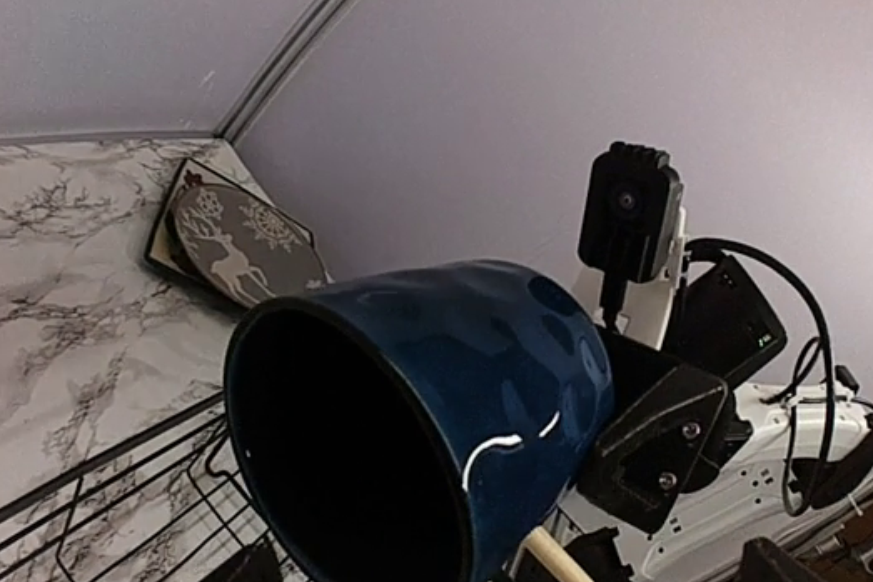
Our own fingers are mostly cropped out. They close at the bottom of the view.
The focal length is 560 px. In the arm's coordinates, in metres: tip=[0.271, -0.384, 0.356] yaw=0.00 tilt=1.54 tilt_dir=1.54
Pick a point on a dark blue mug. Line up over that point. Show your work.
Dark blue mug: pixel (418, 411)
Where the gripper would land: below the image
Offset right in the image: about -0.028 m
Offset up in the image: about 0.022 m
Image right, in the arm's axes = (cos(yaw), sin(yaw)) = (cos(0.00), sin(0.00)) = (1.000, 0.000)
Image up, in the arm's axes = (-sin(yaw), cos(yaw)) = (0.000, 1.000)
Move = offset right * image right + offset up * image up = -0.028 * (1.000, 0.000) + 0.022 * (0.000, 1.000) = (-0.028, 0.022) m
Target = tip + move = (0.271, -0.384) + (-0.028, 0.022) = (0.243, -0.362) m
Distance to move = sqrt((-0.028)^2 + 0.022^2) = 0.036 m
Lined up already (within 0.02 m)? 0.036 >= 0.02, so no
